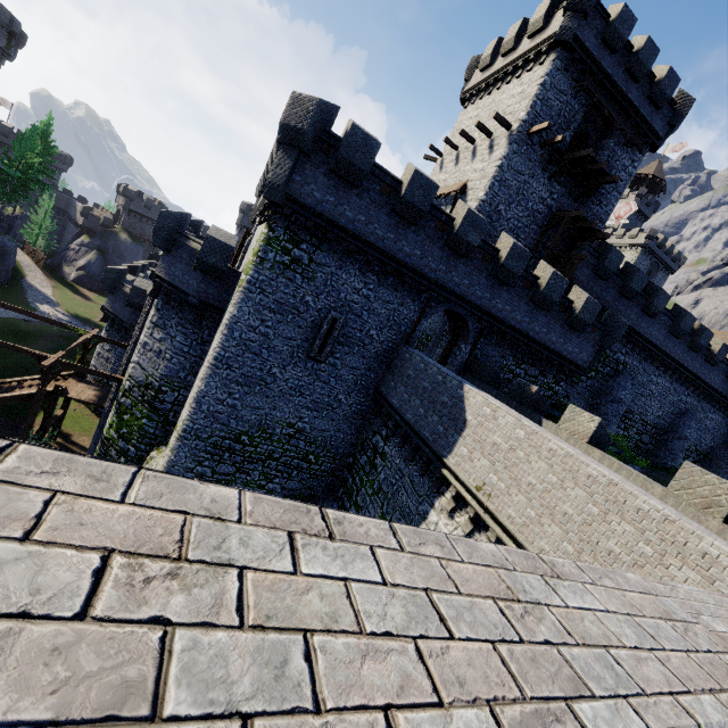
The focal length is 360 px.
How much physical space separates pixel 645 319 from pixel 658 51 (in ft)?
53.5

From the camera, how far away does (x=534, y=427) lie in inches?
388

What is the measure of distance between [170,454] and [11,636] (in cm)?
1818

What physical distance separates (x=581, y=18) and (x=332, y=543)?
97.8ft

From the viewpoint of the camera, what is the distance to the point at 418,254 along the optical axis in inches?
651

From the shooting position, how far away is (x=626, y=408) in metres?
29.7

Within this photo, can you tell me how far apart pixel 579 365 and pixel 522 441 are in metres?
14.8

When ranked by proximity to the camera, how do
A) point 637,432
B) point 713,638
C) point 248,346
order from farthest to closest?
point 637,432 → point 248,346 → point 713,638

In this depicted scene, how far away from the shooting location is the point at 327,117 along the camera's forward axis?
13.7 m

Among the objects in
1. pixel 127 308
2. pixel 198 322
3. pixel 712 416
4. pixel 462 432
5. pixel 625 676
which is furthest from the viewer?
pixel 712 416

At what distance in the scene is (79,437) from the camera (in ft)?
87.2

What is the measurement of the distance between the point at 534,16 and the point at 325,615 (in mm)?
32640

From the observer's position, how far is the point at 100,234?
61.2 m

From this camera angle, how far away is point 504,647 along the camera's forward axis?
1.36 m

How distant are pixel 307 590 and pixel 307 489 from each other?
19100 mm

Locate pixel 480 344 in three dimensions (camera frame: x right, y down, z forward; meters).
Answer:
(6.32, -1.08, 19.73)

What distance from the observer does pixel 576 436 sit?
43.2 feet

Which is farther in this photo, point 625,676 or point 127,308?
point 127,308

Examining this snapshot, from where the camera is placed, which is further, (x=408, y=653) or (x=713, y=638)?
(x=713, y=638)

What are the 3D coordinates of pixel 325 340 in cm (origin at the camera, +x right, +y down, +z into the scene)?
(-176, -108, 1680)

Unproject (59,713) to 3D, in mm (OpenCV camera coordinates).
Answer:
(-553, 636, 662)

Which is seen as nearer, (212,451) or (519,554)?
(519,554)

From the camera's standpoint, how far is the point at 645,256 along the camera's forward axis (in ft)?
210
